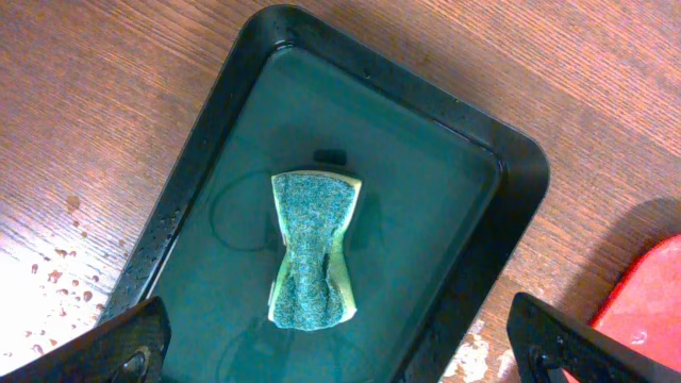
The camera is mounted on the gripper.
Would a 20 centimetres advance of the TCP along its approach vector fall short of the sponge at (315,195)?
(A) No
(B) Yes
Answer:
A
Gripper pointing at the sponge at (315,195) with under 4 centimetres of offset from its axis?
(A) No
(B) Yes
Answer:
B
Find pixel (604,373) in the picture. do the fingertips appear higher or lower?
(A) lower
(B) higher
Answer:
B
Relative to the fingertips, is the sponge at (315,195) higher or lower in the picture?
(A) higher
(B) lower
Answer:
A
